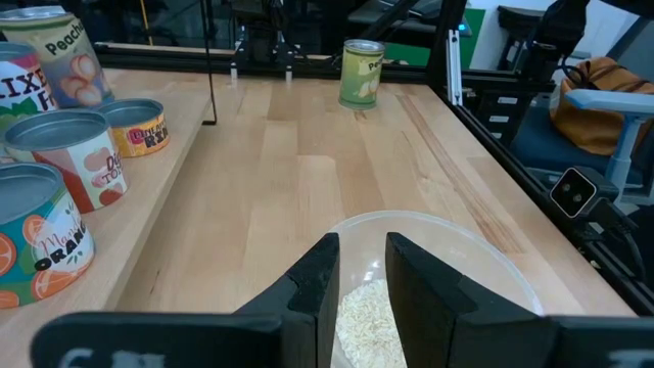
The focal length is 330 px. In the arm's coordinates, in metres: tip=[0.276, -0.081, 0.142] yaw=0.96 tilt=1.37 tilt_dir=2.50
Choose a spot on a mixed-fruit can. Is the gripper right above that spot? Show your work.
Mixed-fruit can: at (26, 98)
Spot straight below the gripper: below the picture
Gap right in the picture ≈ -0.266 m
Gap up in the picture ≈ 0.193 m
Picture right, in the arm's axes = (cos(yaw), sin(yaw)) = (cos(0.96), sin(0.96)) = (0.574, 0.819)
Picture up, in the arm's axes = (-sin(yaw), cos(yaw)) = (-0.819, 0.574)
Move = gap right × picture right + gap up × picture up = -0.266 × (0.574, 0.819) + 0.193 × (-0.819, 0.574) = (-0.311, -0.107) m
Target = tip + move = (0.276, -0.081) + (-0.311, -0.107) = (-0.035, -0.188) m
Length of the move = √((-0.311)² + (-0.107)²) = 0.329 m
Lined up (within 0.02 m)? 0.329 ≥ 0.02, so no
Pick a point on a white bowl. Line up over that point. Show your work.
White bowl: at (460, 246)
Spot straight below the gripper: below the picture
Gap right in the picture ≈ 0.106 m
Gap up in the picture ≈ 0.118 m
Picture right, in the arm's axes = (cos(yaw), sin(yaw)) = (cos(0.96), sin(0.96)) = (0.574, 0.819)
Picture up, in the arm's axes = (-sin(yaw), cos(yaw)) = (-0.819, 0.574)
Move = gap right × picture right + gap up × picture up = 0.106 × (0.574, 0.819) + 0.118 × (-0.819, 0.574) = (-0.036, 0.155) m
Target = tip + move = (0.276, -0.081) + (-0.036, 0.155) = (0.240, 0.074) m
Length of the move = √((-0.036)² + 0.155²) = 0.159 m
Already lined up (within 0.02 m)? 0.159 ≥ 0.02, so no
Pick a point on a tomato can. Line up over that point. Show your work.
Tomato can: at (62, 138)
Spot straight below the gripper: below the picture
Gap right in the picture ≈ -0.199 m
Gap up in the picture ≈ 0.136 m
Picture right, in the arm's axes = (cos(yaw), sin(yaw)) = (cos(0.96), sin(0.96)) = (0.574, 0.819)
Picture up, in the arm's axes = (-sin(yaw), cos(yaw)) = (-0.819, 0.574)
Move = gap right × picture right + gap up × picture up = -0.199 × (0.574, 0.819) + 0.136 × (-0.819, 0.574) = (-0.226, -0.085) m
Target = tip + move = (0.276, -0.081) + (-0.226, -0.085) = (0.050, -0.166) m
Length of the move = √((-0.226)² + (-0.085)²) = 0.241 m
Already lined up (within 0.02 m)? 0.241 ≥ 0.02, so no
